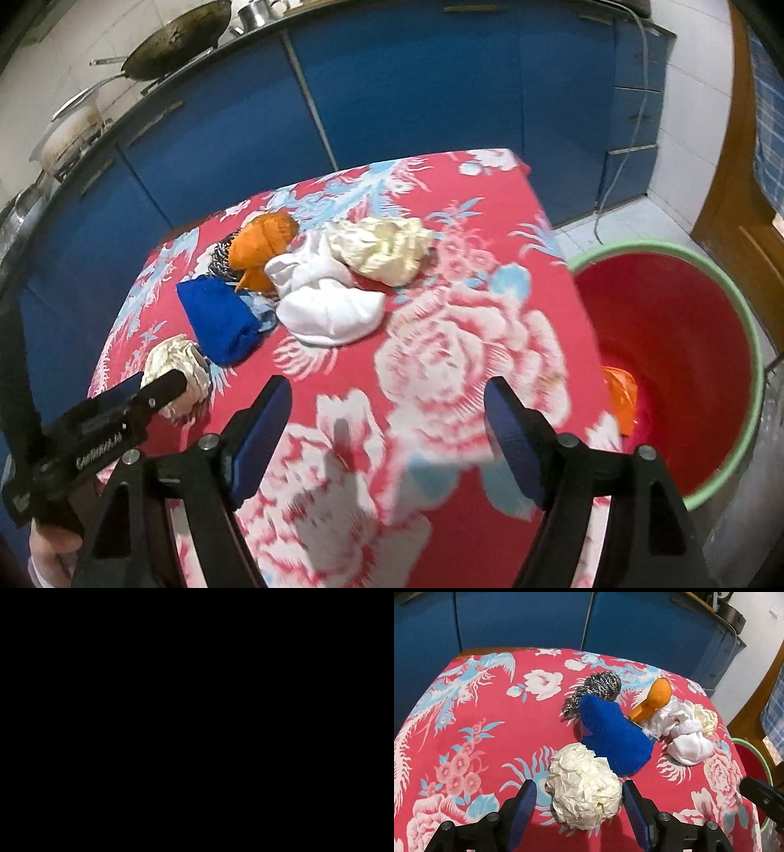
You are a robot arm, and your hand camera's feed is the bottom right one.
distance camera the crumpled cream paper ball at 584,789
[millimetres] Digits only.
102

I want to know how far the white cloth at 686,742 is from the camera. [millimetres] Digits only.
162

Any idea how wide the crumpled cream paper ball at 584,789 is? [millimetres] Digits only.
48

